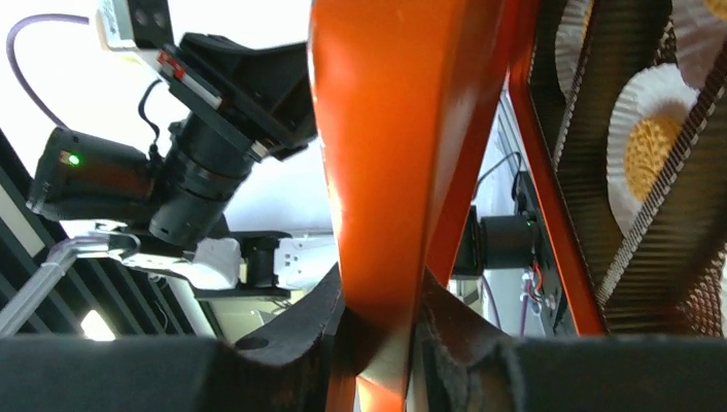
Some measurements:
Q: How far from the camera would you say the spot at <352, 343> is (metres)?
A: About 0.104 m
Q: Between the spot at <335, 270> and the spot at <523, 2>, what's closest to the camera?
A: The spot at <335, 270>
Q: What's the length of the vector from the spot at <313, 135> to the spot at <559, 249> (metres)?
A: About 0.179 m
